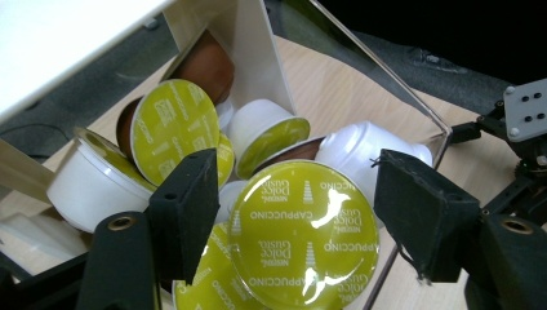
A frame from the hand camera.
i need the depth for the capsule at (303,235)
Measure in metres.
0.099 metres
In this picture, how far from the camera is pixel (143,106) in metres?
0.118 metres
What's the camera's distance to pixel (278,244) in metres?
0.098 metres
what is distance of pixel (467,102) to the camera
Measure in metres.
1.103 metres
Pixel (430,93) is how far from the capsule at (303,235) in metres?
1.254 metres
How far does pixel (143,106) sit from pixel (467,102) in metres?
1.299 metres
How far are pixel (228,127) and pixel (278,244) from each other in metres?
0.091 metres
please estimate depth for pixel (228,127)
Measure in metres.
0.169 metres
